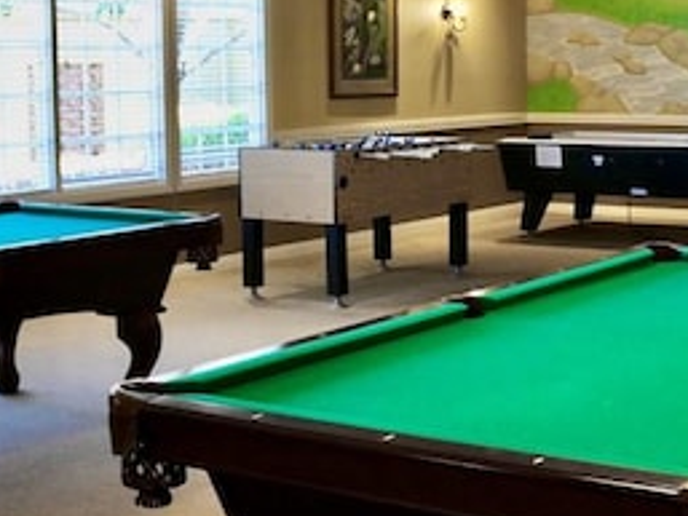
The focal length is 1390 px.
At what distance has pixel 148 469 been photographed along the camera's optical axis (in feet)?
7.96

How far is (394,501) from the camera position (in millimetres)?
2113

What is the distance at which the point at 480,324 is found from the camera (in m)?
3.08

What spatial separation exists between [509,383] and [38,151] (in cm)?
550

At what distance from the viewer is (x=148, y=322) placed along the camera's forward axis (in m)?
5.08

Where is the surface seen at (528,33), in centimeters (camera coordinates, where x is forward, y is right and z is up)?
(1141, 152, 186)

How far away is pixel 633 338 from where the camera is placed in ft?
9.64

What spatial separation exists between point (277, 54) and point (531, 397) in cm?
673

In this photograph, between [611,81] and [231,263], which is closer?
[231,263]

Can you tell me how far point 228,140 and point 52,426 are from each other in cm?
393

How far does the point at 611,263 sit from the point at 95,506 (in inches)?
65.0

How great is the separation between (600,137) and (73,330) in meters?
4.41

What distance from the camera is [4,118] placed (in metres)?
7.47

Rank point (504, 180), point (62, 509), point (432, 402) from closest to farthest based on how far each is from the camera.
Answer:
point (432, 402) < point (62, 509) < point (504, 180)

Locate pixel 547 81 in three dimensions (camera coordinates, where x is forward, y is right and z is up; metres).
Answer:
(11.38, 1.68, 1.46)

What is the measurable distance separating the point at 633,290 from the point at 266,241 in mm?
5623

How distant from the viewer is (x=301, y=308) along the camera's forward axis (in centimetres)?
705

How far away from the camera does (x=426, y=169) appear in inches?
303

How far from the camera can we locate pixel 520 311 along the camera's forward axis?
10.6ft

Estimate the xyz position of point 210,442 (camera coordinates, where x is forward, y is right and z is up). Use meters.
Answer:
(2.32, -0.21, -0.30)

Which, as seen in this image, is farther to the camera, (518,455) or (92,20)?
(92,20)

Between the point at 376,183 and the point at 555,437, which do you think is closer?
the point at 555,437

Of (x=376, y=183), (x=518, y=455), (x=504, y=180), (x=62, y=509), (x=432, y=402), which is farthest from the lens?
(x=504, y=180)
